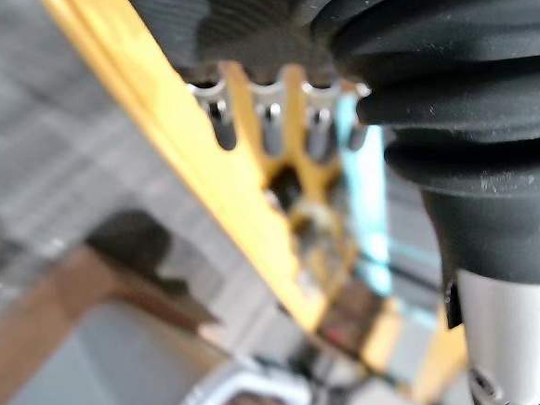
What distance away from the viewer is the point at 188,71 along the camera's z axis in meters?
0.10

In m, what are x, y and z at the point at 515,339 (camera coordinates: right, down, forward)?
(0.071, 0.040, 0.078)

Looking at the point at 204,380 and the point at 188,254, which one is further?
the point at 188,254

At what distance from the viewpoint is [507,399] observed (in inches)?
4.09

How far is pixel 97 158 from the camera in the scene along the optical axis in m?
0.62

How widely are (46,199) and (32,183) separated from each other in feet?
0.13

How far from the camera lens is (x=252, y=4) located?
0.07 m

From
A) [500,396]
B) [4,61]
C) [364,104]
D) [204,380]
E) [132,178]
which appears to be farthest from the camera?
[132,178]

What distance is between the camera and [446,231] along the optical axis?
0.08 metres

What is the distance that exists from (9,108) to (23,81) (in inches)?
2.00

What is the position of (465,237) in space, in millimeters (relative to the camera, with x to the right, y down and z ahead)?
(54, 10, 76)

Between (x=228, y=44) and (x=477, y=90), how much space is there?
68 millimetres

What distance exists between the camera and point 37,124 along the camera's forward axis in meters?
0.53

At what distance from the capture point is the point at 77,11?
1.127 feet

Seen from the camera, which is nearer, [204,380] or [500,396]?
[500,396]

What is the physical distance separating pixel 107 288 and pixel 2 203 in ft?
0.82

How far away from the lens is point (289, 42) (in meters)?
0.09

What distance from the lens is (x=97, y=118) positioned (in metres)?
0.59

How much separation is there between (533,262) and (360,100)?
0.193 ft

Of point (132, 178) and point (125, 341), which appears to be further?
point (132, 178)

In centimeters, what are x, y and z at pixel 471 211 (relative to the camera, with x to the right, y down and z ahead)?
(5.1, 0.2, 6.9)

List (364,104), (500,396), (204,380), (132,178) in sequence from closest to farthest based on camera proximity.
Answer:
(364,104) < (500,396) < (204,380) < (132,178)

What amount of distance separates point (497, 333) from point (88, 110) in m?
0.69
